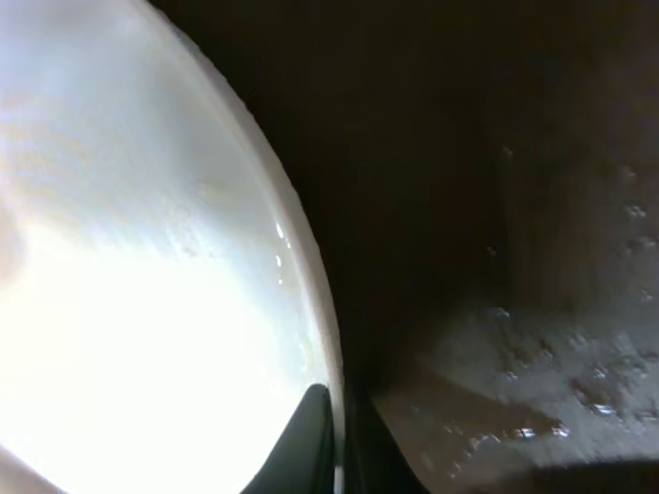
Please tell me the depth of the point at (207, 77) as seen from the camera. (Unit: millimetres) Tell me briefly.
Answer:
Around 89 millimetres.
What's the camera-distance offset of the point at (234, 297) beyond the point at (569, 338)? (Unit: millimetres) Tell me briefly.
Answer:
About 25 millimetres.
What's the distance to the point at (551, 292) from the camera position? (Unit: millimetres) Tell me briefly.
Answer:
Depth: 78 millimetres.
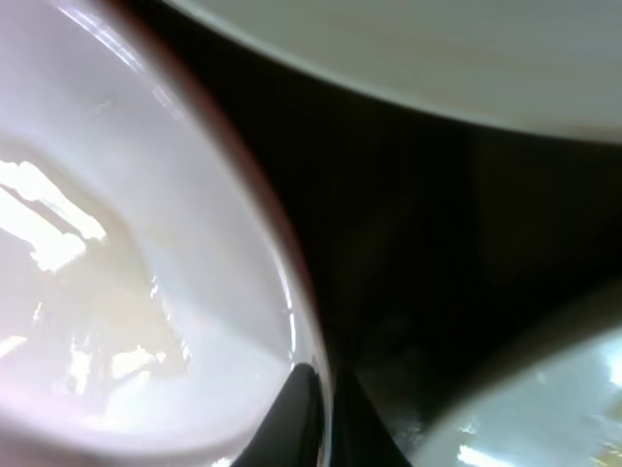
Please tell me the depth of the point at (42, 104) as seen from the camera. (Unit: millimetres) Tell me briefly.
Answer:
Around 91 millimetres.
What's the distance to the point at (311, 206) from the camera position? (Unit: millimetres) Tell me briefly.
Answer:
Depth: 79 millimetres.
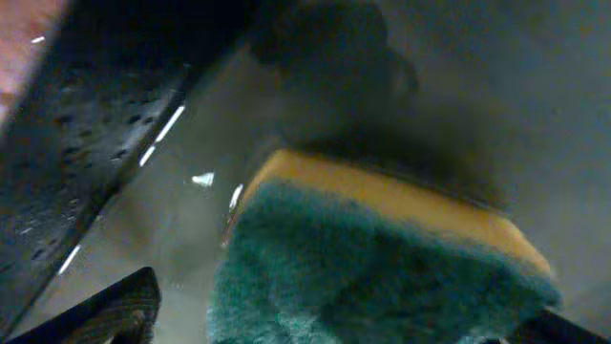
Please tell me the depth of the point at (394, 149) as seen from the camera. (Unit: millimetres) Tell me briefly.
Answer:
Around 84 millimetres.
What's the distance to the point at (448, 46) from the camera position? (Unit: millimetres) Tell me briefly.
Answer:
Depth: 75 millimetres.
